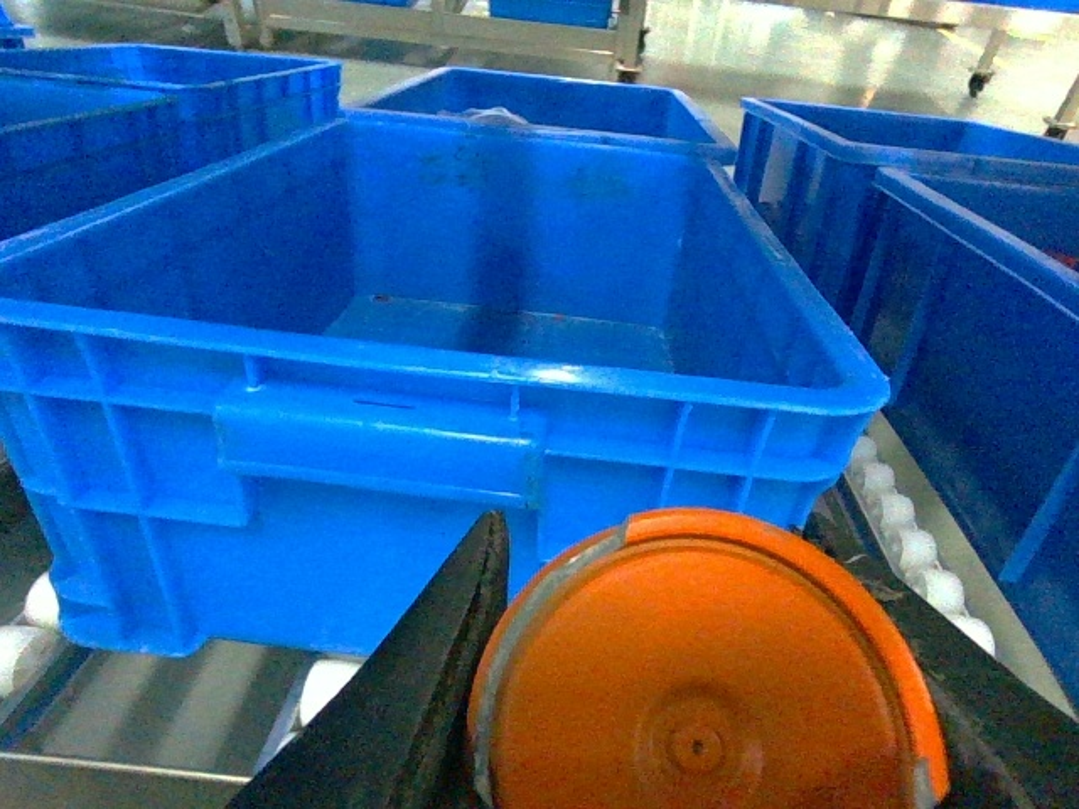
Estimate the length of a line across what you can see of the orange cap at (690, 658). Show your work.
Real size ≈ 4.0 cm
Endpoints: (484, 658), (912, 658)
Apparent size = 912 - 484 = 428 px
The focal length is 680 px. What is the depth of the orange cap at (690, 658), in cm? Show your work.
Depth = focal length · real size / apparent size = 680 · 4.0 / 428 = 6.4 cm
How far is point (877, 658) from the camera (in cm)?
6.3
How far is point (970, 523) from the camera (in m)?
0.42
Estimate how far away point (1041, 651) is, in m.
0.35
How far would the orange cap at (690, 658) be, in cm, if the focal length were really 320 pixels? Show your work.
Depth = focal length · real size / apparent size = 320 · 4.0 / 428 = 3.0 cm
